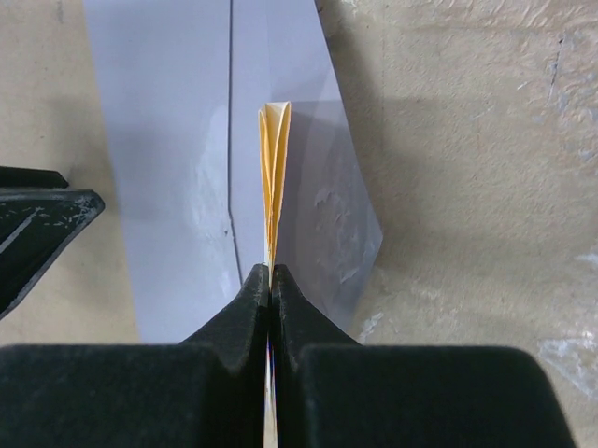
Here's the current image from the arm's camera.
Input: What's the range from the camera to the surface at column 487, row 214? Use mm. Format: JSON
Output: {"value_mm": 152}
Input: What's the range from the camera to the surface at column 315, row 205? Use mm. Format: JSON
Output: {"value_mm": 177}
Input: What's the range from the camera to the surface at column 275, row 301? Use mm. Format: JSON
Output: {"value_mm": 117}
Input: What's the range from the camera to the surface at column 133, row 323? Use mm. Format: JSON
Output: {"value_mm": 257}
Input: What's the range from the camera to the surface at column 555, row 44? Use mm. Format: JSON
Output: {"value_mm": 132}
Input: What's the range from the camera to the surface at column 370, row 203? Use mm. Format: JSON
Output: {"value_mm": 168}
